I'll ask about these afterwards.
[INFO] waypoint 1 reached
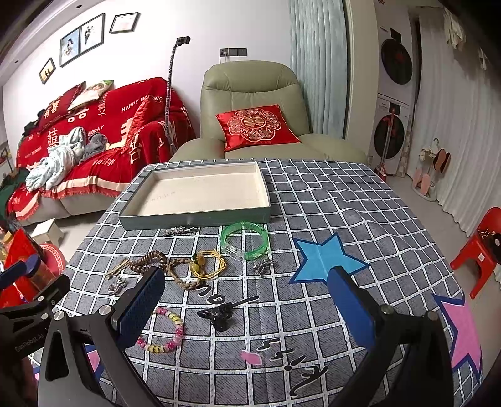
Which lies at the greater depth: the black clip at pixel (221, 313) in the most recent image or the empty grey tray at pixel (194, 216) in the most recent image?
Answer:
The empty grey tray
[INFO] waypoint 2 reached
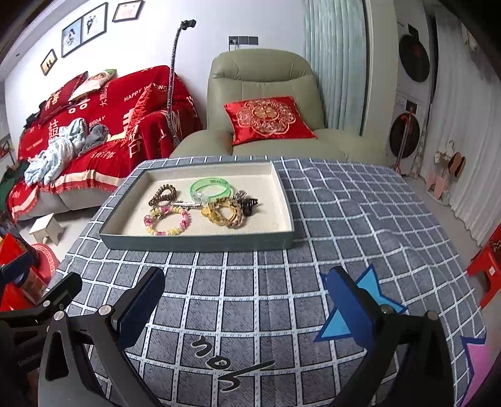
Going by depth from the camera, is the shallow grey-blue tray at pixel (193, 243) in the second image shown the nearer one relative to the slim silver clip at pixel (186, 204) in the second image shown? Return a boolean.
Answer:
True
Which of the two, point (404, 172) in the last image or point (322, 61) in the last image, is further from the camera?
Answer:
Point (404, 172) in the last image
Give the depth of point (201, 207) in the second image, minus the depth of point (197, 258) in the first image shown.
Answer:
5.5 cm
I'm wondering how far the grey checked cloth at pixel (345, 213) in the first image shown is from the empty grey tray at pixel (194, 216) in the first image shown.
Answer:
28.5 cm
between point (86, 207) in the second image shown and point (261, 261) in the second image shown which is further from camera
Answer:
Point (86, 207) in the second image shown
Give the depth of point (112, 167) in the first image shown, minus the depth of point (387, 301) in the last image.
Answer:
75.3 cm
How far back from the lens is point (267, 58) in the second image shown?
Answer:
97.1 cm
